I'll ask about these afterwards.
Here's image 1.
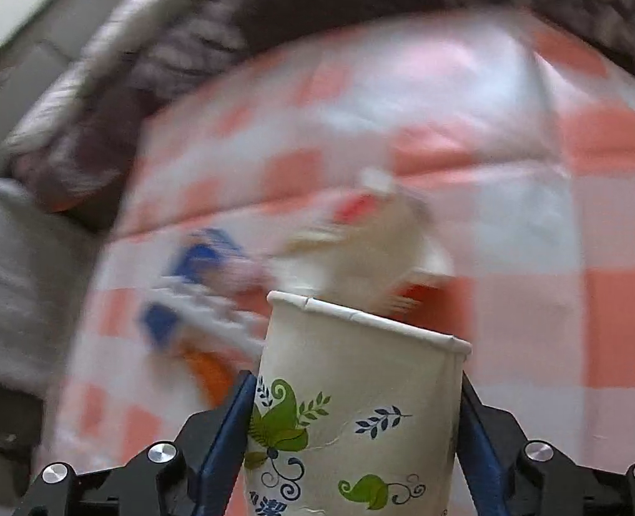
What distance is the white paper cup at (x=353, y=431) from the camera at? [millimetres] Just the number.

87

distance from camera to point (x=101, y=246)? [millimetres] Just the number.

1239

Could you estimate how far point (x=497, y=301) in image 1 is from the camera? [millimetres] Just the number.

173

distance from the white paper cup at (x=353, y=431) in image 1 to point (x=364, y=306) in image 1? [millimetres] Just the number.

88

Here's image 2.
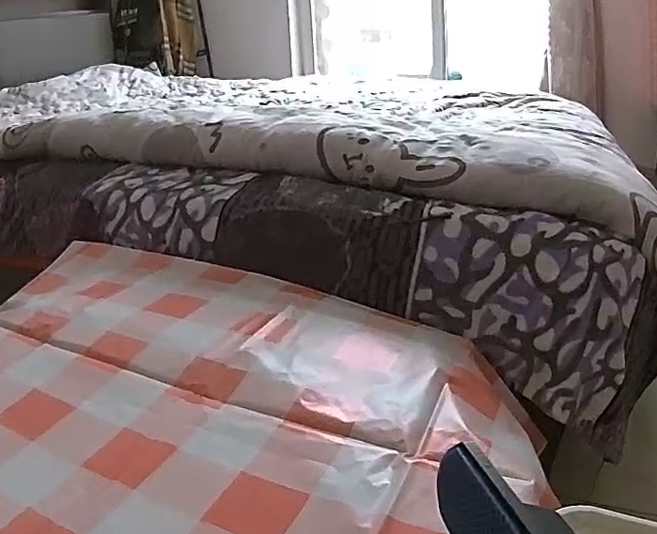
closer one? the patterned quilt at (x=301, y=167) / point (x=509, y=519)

point (x=509, y=519)

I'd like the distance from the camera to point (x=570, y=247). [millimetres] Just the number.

620

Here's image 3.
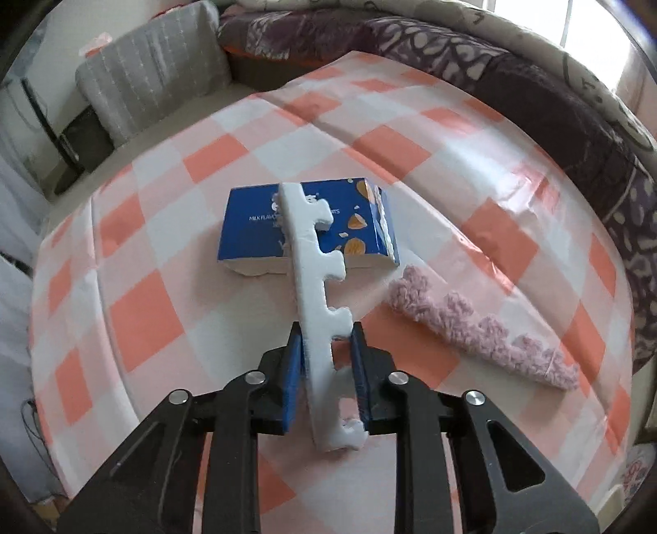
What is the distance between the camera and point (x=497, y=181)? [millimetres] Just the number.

175

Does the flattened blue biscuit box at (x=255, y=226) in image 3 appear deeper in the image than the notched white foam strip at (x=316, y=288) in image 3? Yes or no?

yes

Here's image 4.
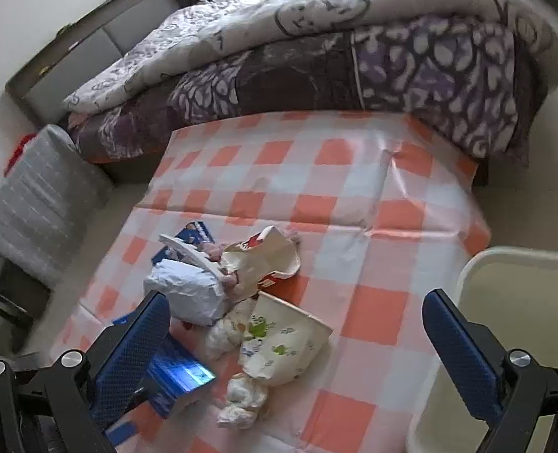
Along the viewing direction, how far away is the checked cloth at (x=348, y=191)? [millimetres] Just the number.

388

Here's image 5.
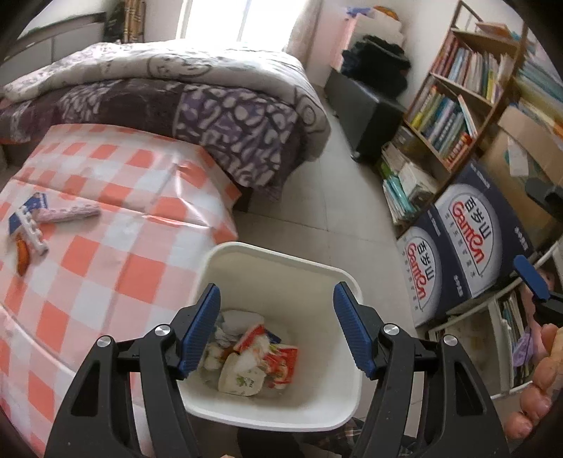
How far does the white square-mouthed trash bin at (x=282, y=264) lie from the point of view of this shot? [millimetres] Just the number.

301

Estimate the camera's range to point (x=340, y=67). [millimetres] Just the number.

1378

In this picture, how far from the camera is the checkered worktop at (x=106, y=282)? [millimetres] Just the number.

204

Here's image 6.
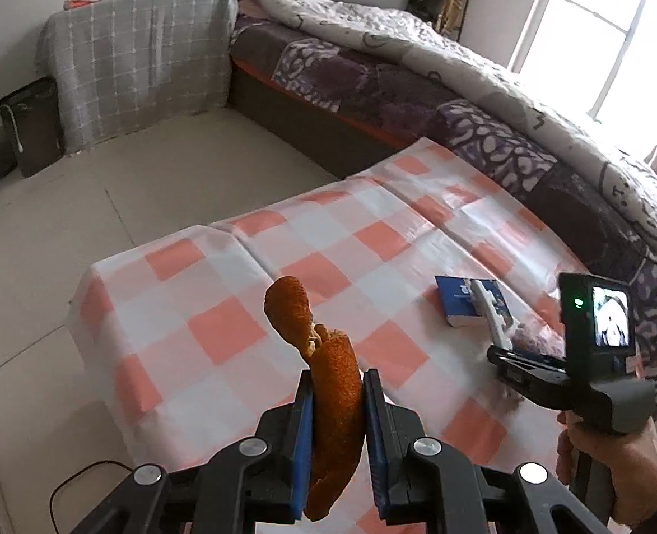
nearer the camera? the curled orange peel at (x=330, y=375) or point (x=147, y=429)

curled orange peel at (x=330, y=375)

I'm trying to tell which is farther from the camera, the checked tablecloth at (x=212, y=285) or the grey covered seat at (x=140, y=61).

grey covered seat

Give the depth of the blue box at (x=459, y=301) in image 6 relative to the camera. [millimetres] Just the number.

360

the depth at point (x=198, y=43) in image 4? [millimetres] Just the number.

707

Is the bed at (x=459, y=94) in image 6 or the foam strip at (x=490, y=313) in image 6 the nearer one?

foam strip

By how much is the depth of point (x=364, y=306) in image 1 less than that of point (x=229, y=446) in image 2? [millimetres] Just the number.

261

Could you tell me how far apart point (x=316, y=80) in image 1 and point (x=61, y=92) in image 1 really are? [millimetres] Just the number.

1455

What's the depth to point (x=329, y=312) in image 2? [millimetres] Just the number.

643

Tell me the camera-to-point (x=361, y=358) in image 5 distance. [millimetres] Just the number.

71

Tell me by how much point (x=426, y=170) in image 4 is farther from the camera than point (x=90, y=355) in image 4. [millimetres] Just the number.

298

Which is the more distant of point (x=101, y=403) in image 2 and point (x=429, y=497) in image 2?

point (x=101, y=403) in image 2

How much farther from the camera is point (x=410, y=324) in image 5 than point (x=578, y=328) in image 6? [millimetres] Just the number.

385

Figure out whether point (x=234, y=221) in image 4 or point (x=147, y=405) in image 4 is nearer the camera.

point (x=147, y=405) in image 4

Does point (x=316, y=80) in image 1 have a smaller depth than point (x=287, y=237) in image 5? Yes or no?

yes

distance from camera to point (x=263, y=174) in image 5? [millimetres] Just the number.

476

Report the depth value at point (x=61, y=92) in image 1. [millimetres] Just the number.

1213

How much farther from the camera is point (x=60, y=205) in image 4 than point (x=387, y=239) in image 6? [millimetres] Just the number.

819

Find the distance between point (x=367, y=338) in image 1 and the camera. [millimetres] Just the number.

92

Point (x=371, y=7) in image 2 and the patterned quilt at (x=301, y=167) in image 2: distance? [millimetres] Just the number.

2199

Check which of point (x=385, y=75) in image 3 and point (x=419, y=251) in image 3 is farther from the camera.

point (x=385, y=75) in image 3

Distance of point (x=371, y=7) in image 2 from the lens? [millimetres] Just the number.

2670

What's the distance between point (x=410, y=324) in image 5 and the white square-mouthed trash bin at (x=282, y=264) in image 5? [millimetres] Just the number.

581

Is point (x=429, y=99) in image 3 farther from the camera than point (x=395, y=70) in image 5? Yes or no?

no

